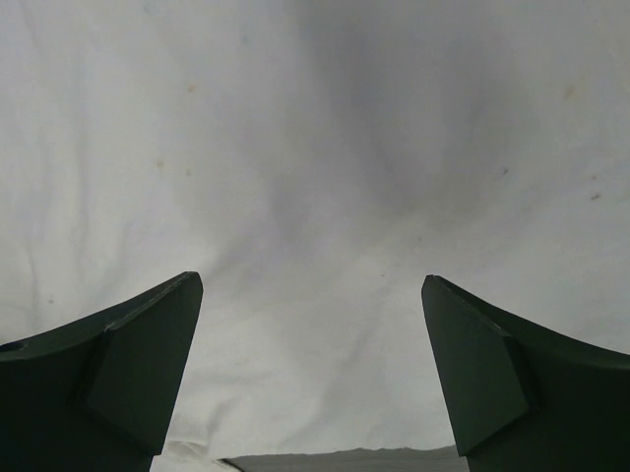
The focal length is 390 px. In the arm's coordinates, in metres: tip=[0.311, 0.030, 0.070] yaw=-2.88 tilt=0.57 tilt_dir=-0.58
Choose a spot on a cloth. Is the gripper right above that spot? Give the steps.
Cloth: at (318, 154)
Going straight down, the gripper lands at: (352, 228)
Offset right in the image ≈ -0.017 m
Offset up in the image ≈ 0.036 m
Image right, in the arm's axes = (cos(yaw), sin(yaw)) = (cos(-2.88), sin(-2.88)) = (-0.966, -0.259)
Image up, in the arm's axes = (-sin(yaw), cos(yaw)) = (0.259, -0.966)
Move = offset right × image right + offset up × image up = -0.017 × (-0.966, -0.259) + 0.036 × (0.259, -0.966) = (0.026, -0.030) m
Target = tip + move = (0.311, 0.030) + (0.026, -0.030) = (0.337, 0.000) m
Length of the move = √(0.026² + (-0.030)²) = 0.040 m
Lined up (within 0.02 m)? 0.040 ≥ 0.02, so no
